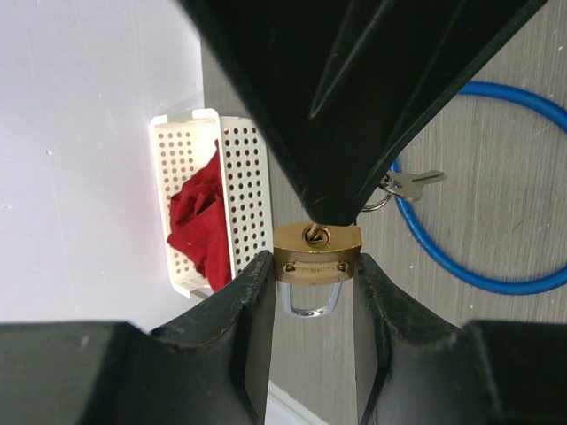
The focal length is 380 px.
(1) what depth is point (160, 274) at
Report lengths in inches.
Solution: ~27.8 inches
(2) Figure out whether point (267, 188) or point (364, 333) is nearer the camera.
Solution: point (364, 333)
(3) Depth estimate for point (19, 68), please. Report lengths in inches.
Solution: ~20.8 inches
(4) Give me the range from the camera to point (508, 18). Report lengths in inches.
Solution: ~2.5 inches
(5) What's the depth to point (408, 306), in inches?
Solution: ~3.5 inches
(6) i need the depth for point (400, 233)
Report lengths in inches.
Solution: ~16.3 inches
